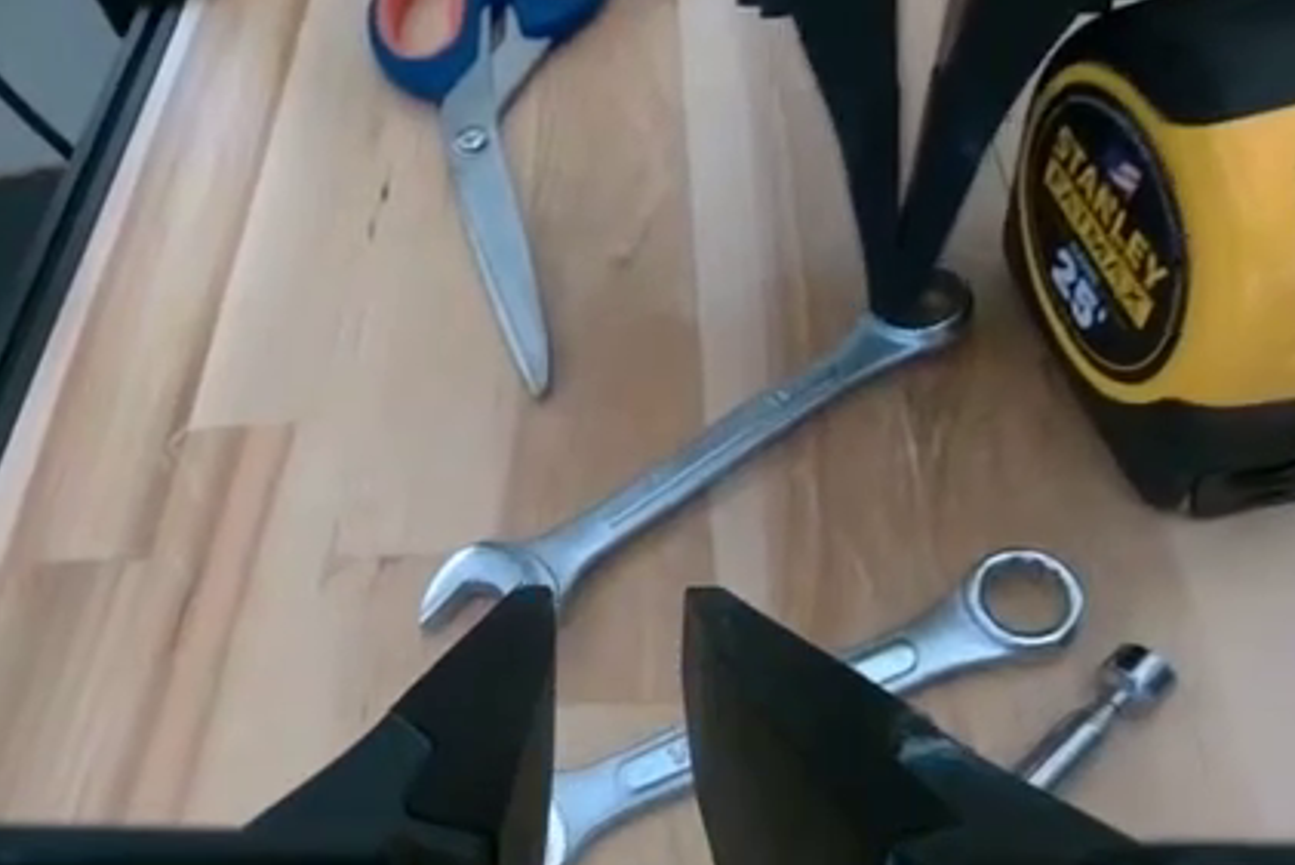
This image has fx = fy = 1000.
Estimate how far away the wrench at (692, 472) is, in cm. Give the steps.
Actual size ≈ 14.2 cm
Edges: (426, 626), (970, 313)
Size in the image = sqrt((970 - 426)^2 + (626 - 313)^2) = 628 px
Depth = focal length * actual size / size in the image = 1000 * 14.2 / 628 = 22.6 cm
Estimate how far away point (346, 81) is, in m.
0.329
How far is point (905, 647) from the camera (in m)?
0.188
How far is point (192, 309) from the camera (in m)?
0.282
